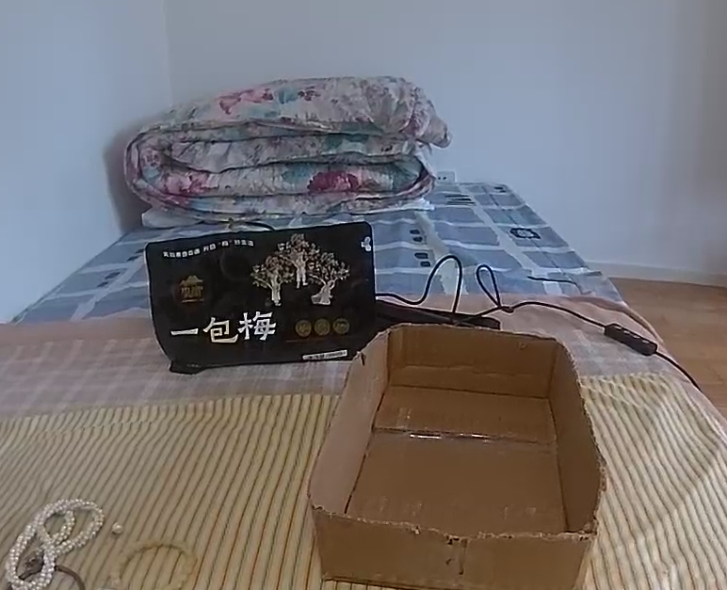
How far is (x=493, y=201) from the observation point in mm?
1508

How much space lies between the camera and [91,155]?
3.908ft

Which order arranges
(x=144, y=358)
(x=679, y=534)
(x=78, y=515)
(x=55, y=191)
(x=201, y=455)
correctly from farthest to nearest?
1. (x=55, y=191)
2. (x=144, y=358)
3. (x=201, y=455)
4. (x=78, y=515)
5. (x=679, y=534)

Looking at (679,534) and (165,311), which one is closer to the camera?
(679,534)

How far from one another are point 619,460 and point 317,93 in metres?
1.066

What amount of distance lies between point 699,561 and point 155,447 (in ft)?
1.450

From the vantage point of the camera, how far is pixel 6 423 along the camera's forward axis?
503 millimetres

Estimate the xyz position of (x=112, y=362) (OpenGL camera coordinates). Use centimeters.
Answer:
(-29.6, -6.9, -63.6)

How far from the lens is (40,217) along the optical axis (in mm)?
982

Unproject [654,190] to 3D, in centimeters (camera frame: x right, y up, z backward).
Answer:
(95.9, 39.6, -176.4)

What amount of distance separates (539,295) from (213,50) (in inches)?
52.97

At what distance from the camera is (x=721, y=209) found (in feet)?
5.773

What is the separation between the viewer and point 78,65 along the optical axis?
1.097 m

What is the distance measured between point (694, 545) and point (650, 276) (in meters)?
1.751

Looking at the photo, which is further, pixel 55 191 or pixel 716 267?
pixel 716 267

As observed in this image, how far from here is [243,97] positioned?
1.263 metres

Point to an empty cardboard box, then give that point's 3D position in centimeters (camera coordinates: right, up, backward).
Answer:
(455, 475), at (6.9, -13.3, -41.1)

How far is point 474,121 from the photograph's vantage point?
1.722 metres
